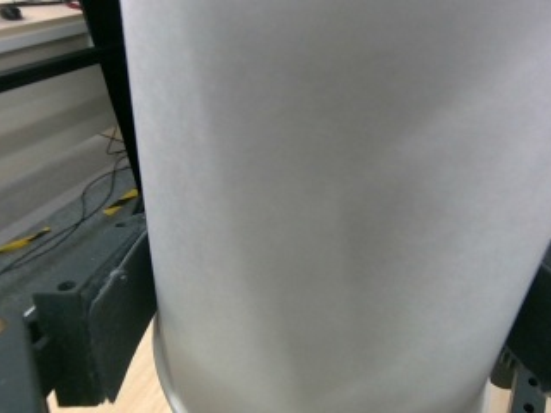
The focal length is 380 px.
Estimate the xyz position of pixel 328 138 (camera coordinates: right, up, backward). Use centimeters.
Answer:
(0.6, 0.8, -4.6)

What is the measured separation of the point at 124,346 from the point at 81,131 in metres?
1.790

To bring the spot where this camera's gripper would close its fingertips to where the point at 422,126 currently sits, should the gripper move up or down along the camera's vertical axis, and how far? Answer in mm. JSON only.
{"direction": "up", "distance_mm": 17}

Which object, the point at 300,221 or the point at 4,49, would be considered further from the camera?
the point at 4,49

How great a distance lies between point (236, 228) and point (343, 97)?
23mm

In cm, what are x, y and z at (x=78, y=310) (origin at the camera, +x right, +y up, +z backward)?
(-3.4, -1.8, -6.4)

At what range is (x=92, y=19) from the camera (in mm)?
1108

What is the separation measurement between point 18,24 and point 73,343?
1597 mm

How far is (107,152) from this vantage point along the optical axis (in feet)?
6.706

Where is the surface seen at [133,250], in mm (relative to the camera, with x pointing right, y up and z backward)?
(-30, -9, -79)

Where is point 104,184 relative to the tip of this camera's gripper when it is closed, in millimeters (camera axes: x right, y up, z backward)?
(-850, 113, -1721)

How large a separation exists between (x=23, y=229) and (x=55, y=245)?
0.613 ft

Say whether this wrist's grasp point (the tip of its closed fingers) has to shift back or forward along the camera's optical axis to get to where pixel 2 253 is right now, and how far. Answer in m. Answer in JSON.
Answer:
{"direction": "forward", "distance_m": 1.302}

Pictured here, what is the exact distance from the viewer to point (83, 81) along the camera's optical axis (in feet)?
5.101

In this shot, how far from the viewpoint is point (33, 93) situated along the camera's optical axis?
1381mm

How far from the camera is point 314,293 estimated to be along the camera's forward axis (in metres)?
0.055

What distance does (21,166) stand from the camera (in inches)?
56.32

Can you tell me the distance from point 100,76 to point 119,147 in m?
0.550

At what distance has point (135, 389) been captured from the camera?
16.39 inches

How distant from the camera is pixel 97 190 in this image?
1.797 m

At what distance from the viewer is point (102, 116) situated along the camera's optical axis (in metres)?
1.705

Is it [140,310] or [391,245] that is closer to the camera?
[391,245]

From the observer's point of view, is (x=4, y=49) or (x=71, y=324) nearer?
(x=71, y=324)

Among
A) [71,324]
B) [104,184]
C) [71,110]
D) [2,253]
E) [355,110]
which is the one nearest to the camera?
[355,110]

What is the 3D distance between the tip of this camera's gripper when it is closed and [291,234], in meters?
0.062

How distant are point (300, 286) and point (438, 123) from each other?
2.9cm

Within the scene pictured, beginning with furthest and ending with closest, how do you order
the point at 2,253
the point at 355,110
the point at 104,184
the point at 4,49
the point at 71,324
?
1. the point at 104,184
2. the point at 2,253
3. the point at 4,49
4. the point at 71,324
5. the point at 355,110
